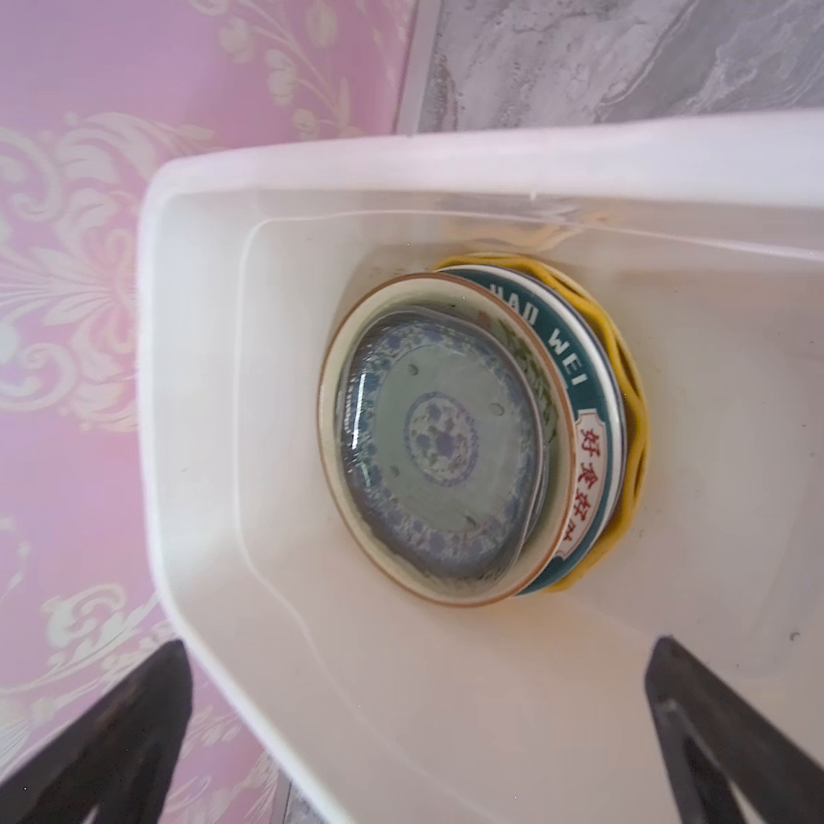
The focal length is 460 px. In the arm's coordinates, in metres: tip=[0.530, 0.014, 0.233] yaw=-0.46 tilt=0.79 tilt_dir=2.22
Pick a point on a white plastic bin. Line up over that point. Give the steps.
White plastic bin: pixel (464, 712)
Where the gripper would land: (671, 457)
Error right in the image ≈ -0.057 m
Error up in the image ≈ -0.106 m
Image right, in the arm's axes = (cos(yaw), sin(yaw)) = (cos(-0.46), sin(-0.46)) = (0.896, -0.444)
Image up, in the arm's axes = (-sin(yaw), cos(yaw)) = (0.444, 0.896)
Move = error right × image right + error up × image up = -0.057 × (0.896, -0.444) + (-0.106) × (0.444, 0.896) = (-0.098, -0.070) m
Goal = tip + move = (0.530, 0.014) + (-0.098, -0.070) = (0.432, -0.056) m
Distance to move = √((-0.098)² + (-0.070)²) = 0.120 m
Lined up to begin with (within 0.02 m)? 0.120 ≥ 0.02, so no
